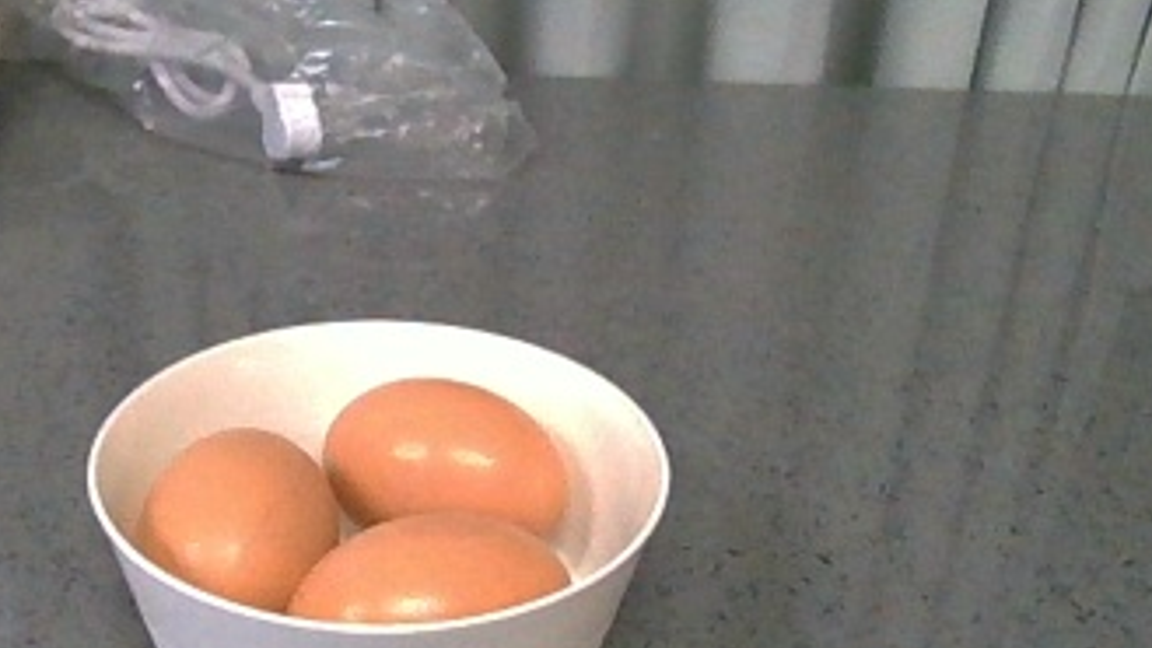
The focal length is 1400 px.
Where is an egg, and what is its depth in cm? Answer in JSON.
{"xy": [432, 565], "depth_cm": 25.6}
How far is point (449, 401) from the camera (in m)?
0.311
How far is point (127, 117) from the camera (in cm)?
61.5
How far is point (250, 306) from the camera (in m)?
0.455
